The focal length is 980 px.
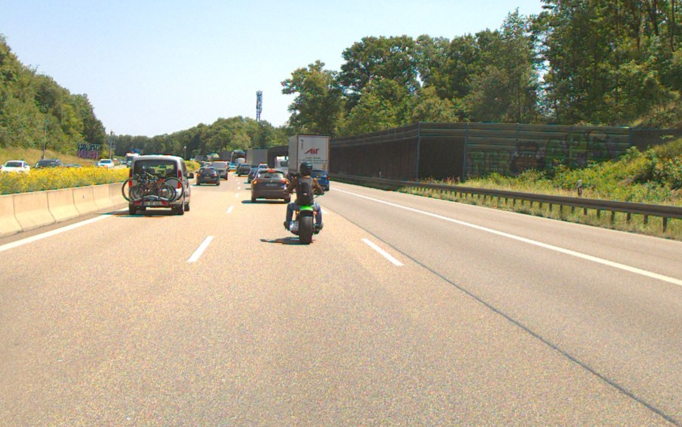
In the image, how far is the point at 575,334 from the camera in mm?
9802

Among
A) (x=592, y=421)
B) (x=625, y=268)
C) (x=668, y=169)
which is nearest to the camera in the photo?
(x=592, y=421)

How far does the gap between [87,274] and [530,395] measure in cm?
880

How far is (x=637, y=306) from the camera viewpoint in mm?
11818

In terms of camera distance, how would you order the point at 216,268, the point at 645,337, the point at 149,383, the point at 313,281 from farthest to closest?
the point at 216,268 > the point at 313,281 > the point at 645,337 > the point at 149,383

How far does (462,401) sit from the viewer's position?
22.2 feet

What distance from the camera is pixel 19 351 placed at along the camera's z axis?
8193mm

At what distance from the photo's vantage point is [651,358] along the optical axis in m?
8.43

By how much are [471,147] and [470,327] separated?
6084cm

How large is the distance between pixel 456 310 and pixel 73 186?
20604 millimetres

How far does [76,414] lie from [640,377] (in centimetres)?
422

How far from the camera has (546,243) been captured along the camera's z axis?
21.8 m

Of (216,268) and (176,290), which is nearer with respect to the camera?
(176,290)

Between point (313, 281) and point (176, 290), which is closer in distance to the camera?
point (176, 290)

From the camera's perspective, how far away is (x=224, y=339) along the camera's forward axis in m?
8.97

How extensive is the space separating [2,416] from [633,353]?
17.7ft

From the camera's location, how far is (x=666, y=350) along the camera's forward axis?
8.94 meters

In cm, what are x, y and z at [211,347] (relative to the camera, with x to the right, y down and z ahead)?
(-113, 111, 856)

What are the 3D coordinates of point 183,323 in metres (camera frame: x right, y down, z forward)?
(-1.58, 1.05, 9.82)

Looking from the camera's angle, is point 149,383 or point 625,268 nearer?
point 149,383

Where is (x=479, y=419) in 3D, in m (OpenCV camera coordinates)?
(0.87, 1.24, 6.32)

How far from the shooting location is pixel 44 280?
13.4 meters

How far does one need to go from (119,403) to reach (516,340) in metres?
4.08
